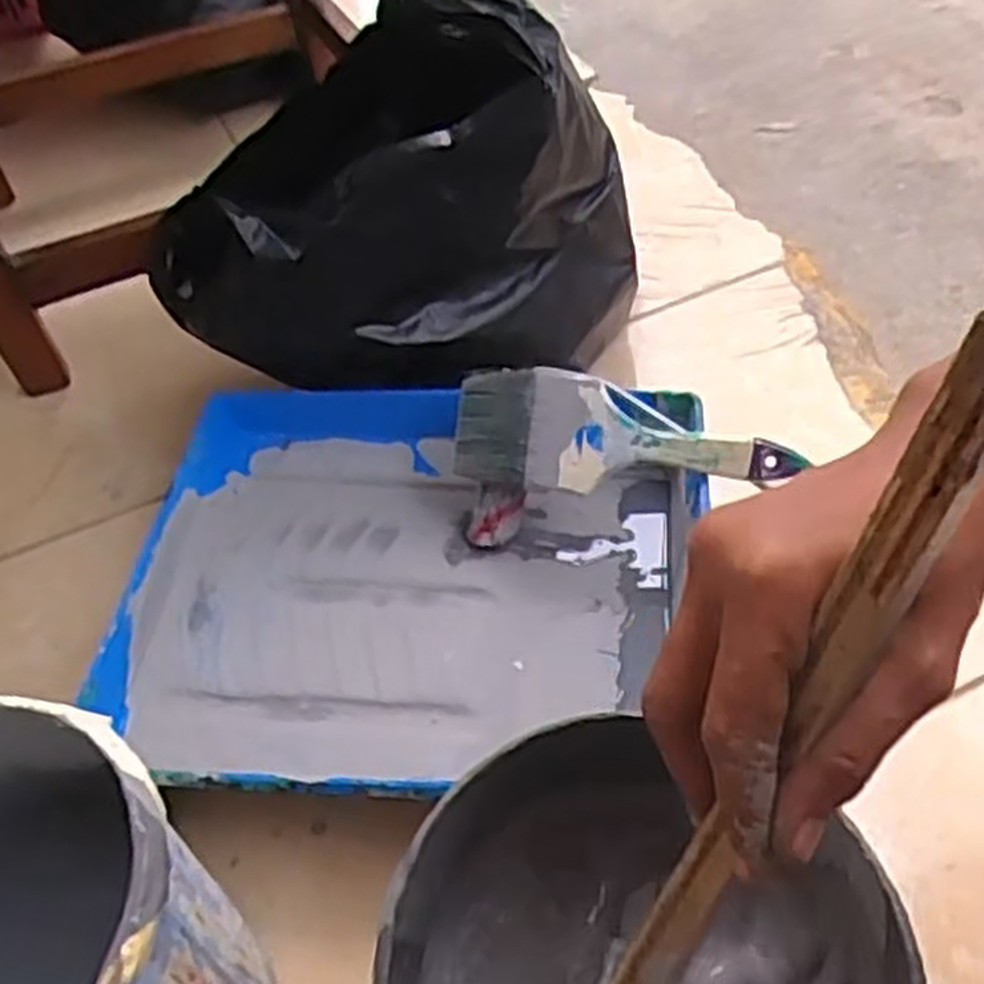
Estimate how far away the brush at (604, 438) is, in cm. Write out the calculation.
Edge pixels: (455, 445), (810, 465)
Actual size parallel to the image plane ≈ 21.3 cm
Size in the image = √((810 − 455)² + (465 − 445)²) = 356 px
Focal length ≈ 1020 px
Distance from the camera = focal length × actual size ÷ size in the image = 1020 × 21.3 ÷ 356 = 61.0 cm
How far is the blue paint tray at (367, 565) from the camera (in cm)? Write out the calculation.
Edge pixels: (121, 594), (678, 594)
Actual size parallel to the image plane ≈ 33.5 cm
Size in the image = 678 − 121 = 557 px
Distance from the camera = focal length × actual size ÷ size in the image = 1020 × 33.5 ÷ 557 = 61.3 cm
